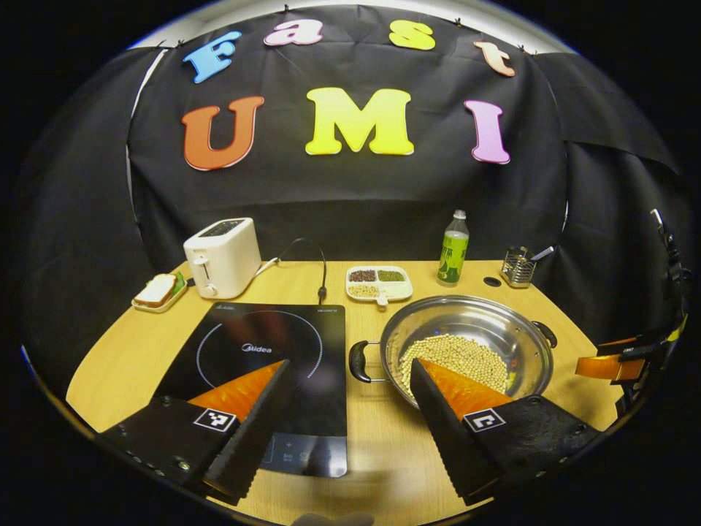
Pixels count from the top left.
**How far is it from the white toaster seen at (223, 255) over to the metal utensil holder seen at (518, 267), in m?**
0.708 meters

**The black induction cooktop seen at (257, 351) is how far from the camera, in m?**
0.296 meters

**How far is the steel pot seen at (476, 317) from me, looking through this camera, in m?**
0.358 meters

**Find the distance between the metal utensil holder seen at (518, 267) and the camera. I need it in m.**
0.493 meters

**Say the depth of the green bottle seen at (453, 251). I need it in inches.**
19.7 inches

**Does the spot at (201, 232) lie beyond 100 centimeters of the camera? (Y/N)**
N

